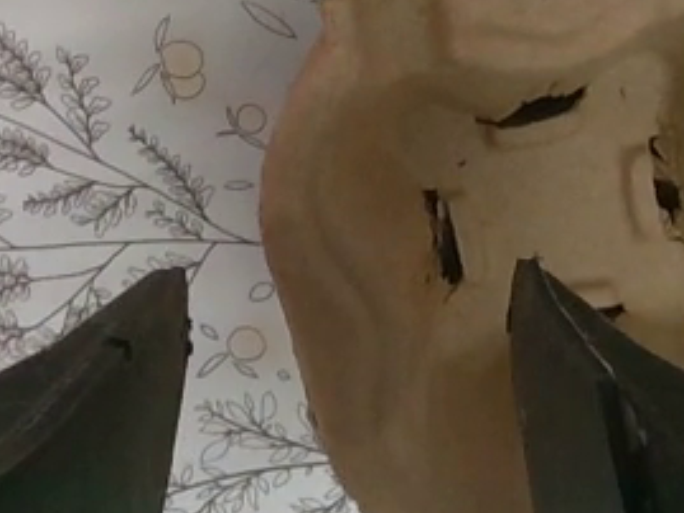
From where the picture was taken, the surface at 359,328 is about 17.0 centimeters away.
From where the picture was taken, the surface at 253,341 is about 24.3 centimeters away.
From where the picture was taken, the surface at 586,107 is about 19.1 centimeters away.
